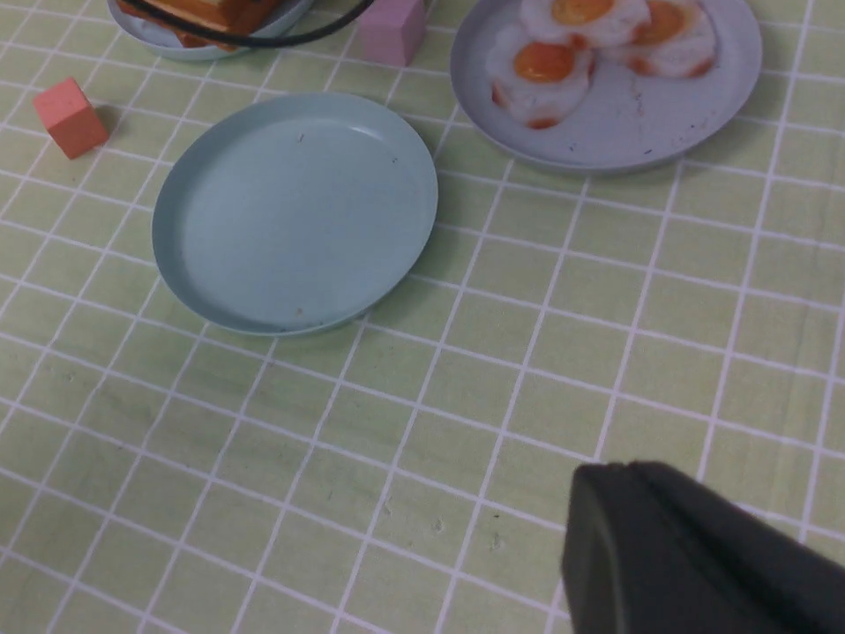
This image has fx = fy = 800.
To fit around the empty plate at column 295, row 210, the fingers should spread 18.7 cm.
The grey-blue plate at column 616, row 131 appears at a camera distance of 49.5 cm.
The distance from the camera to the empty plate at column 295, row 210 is 52.9 cm.
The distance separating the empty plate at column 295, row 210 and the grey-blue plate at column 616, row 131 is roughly 20.6 cm.
